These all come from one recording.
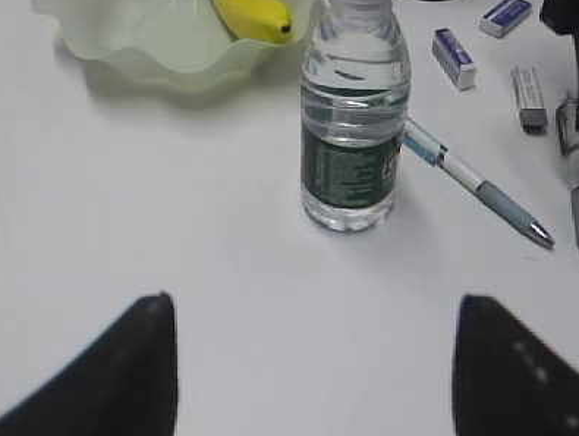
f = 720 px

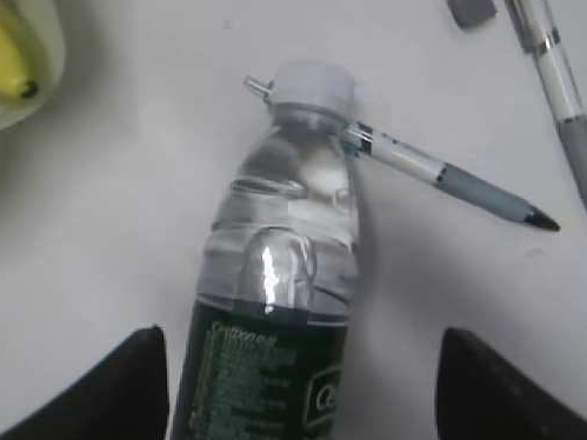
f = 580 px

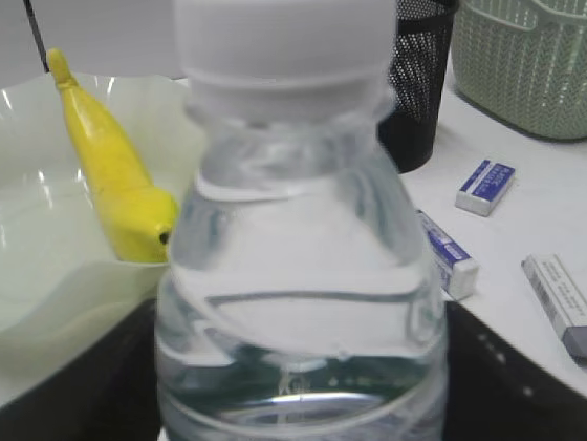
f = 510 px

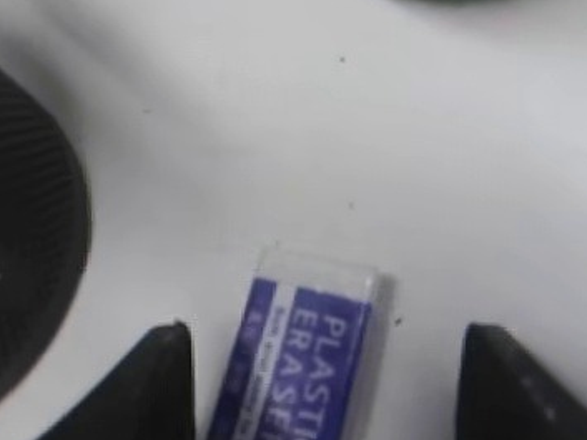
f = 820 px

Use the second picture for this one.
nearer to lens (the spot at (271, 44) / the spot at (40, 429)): the spot at (40, 429)
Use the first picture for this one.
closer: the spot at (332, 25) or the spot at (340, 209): the spot at (332, 25)
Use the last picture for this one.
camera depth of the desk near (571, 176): 5.4 inches
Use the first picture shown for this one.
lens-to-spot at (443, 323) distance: 15.7 inches
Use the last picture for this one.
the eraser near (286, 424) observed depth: 4.7 inches
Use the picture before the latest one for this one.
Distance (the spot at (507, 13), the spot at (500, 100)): 2.5 inches
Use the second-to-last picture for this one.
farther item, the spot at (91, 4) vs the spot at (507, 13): the spot at (91, 4)
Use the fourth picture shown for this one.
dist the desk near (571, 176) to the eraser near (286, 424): 2.4 inches
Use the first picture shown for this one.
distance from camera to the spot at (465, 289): 16.2 inches
